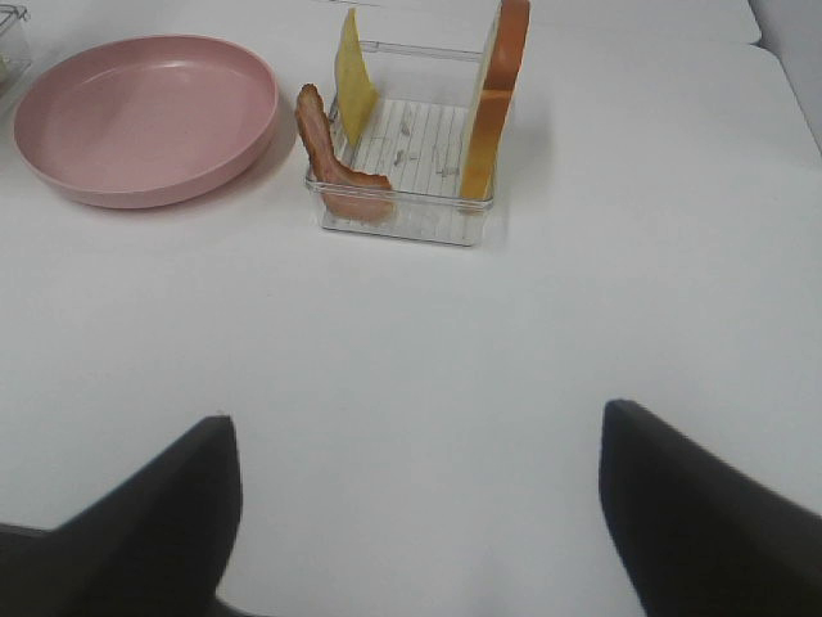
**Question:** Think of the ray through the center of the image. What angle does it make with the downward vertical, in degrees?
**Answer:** 37

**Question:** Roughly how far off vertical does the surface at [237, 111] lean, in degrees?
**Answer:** 78

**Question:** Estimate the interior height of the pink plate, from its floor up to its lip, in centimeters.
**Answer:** 2

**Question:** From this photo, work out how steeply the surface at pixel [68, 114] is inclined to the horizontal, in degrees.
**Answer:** 12

